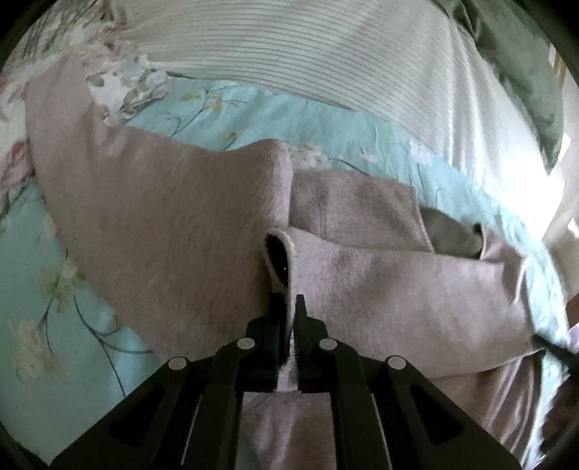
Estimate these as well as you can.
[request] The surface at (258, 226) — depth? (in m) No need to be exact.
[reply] around 0.13 m
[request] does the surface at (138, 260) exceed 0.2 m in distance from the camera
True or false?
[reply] false
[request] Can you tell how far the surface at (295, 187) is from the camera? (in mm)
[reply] around 191 mm
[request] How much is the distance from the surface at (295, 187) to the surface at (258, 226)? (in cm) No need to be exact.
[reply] around 8 cm
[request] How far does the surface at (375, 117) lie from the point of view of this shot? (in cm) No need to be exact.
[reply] around 30 cm
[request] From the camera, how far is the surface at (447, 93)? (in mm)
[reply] around 243 mm
